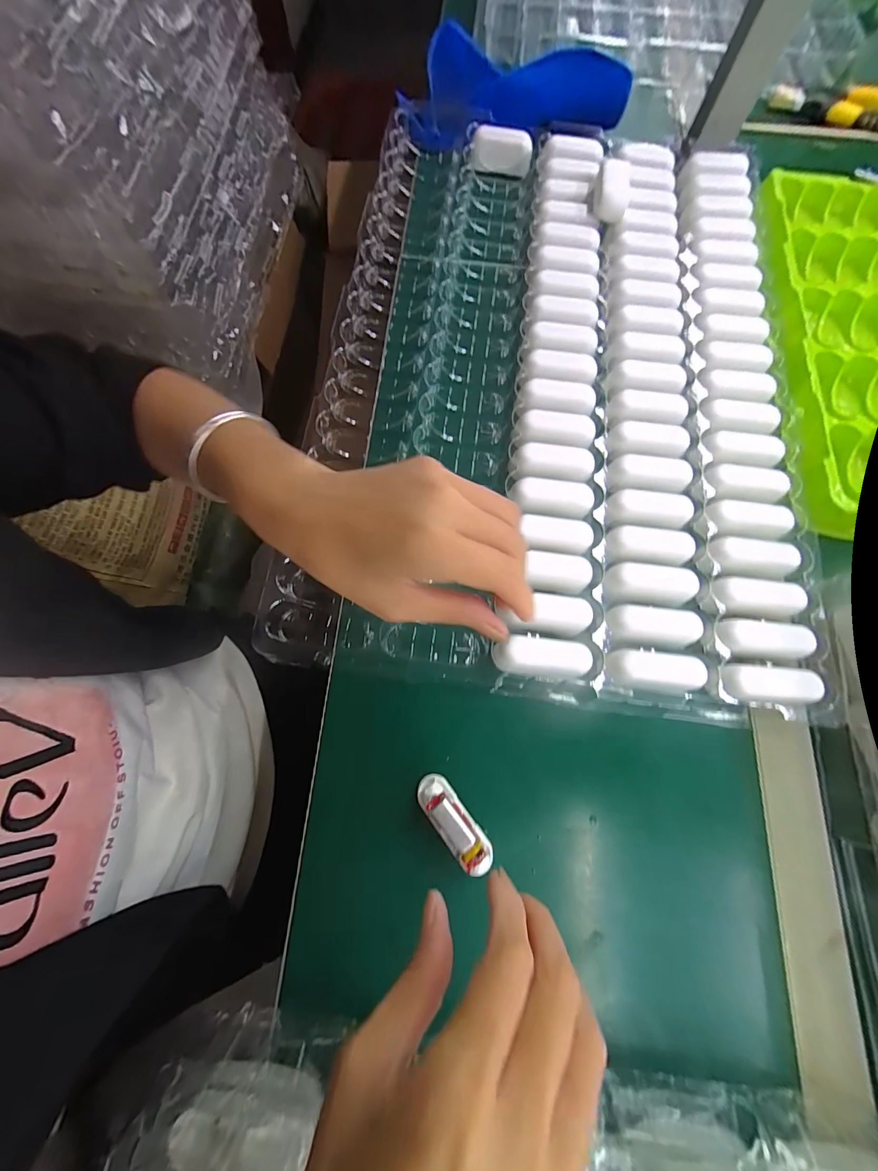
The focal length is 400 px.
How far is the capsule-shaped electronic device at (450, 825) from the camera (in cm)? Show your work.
Opposite edges: (422, 778), (489, 873)
Real span: about 7.1 cm
Span in pixels = sqrt((489 - 422)^2 + (873 - 778)^2) = 116 px
Depth = focal length * real span / span in pixels = 400 * 7.1 / 116 = 24.5 cm
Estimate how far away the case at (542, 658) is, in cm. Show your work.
Opposite edges: (492, 651), (593, 665)
Real span: about 7.0 cm
Span in pixels = sqrt((593 - 492)^2 + (665 - 651)^2) = 102 px
Depth = focal length * real span / span in pixels = 400 * 7.0 / 102 = 27.5 cm
